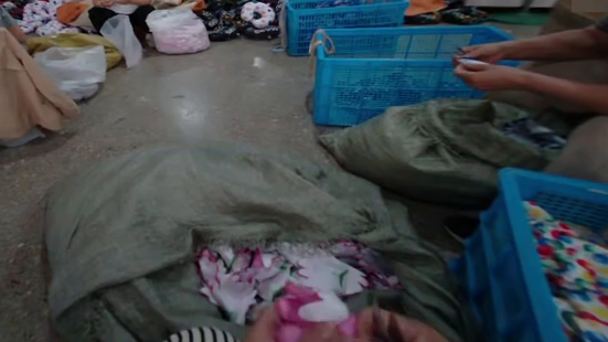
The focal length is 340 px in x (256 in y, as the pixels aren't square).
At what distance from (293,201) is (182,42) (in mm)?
1861

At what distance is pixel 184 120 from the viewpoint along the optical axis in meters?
1.51

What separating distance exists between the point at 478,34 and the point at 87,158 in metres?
1.85

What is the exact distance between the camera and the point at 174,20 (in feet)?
6.70

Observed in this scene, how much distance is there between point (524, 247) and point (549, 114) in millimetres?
731

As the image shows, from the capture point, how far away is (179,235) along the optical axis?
0.80 metres

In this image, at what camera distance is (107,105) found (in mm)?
1526

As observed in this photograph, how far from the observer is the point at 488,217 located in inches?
34.04

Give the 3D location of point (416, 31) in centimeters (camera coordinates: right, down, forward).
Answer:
(53.0, -84.2, 163.0)

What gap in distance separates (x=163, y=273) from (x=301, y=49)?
6.839 feet

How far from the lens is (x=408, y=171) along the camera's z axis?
3.646ft

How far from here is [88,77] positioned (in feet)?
4.86

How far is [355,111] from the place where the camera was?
5.069 feet

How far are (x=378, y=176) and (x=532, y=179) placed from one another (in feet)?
1.47

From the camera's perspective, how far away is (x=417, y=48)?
1710 millimetres

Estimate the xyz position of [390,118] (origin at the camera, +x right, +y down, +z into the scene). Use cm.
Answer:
(25.3, -21.2, 112.8)

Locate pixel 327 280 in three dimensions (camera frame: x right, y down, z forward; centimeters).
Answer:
(3.0, 27.7, 84.7)
